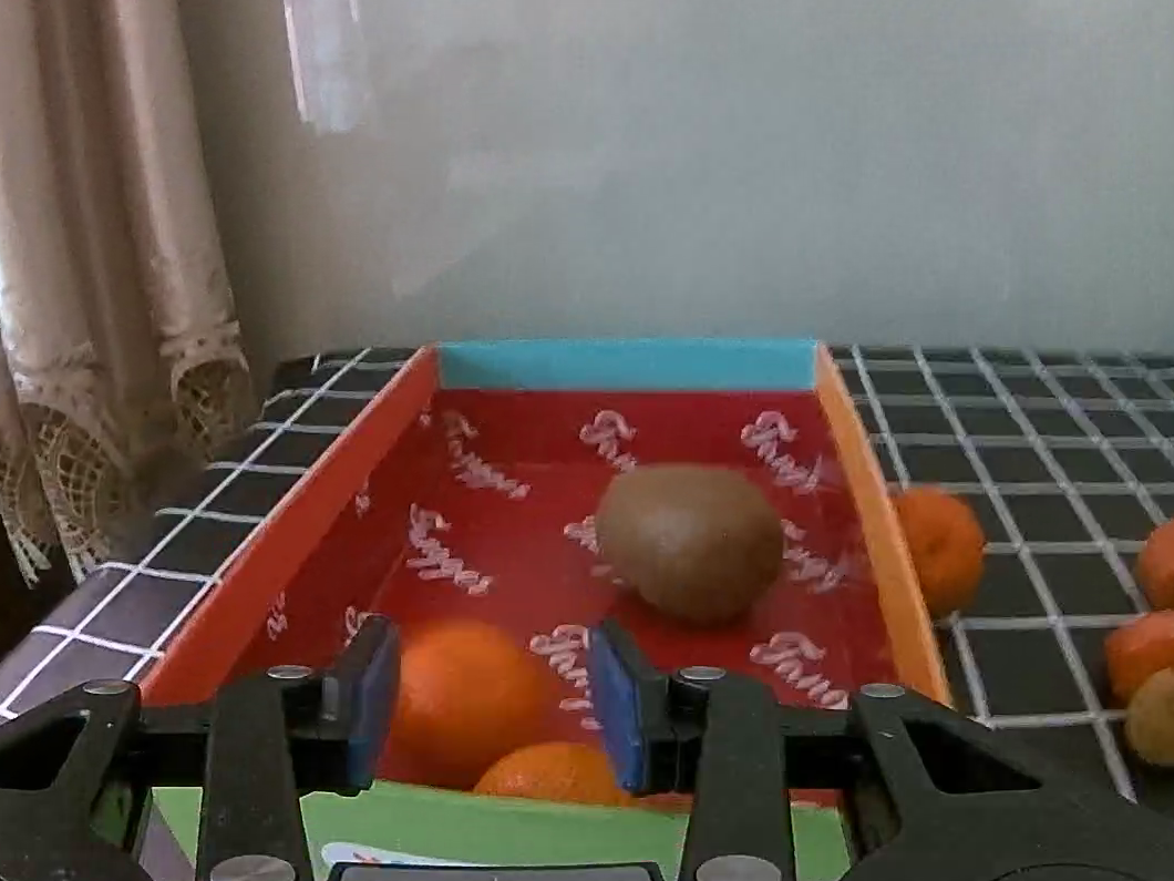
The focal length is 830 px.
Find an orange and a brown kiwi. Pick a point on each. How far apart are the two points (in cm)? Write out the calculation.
Orange: at (549, 769), depth ≈ 16.1 cm
Brown kiwi: at (697, 540), depth ≈ 24.1 cm
Gap across the image ≈ 6.2 cm
Depth gap = 24.1 - 16.1 = 8.0 cm
Straight-line distance = √(gap across the image² + depth gap²) = √(6.2² + 8.0²) = 10.1 cm
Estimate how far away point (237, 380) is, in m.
0.589
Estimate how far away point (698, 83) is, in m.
0.468
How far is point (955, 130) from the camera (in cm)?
43.0
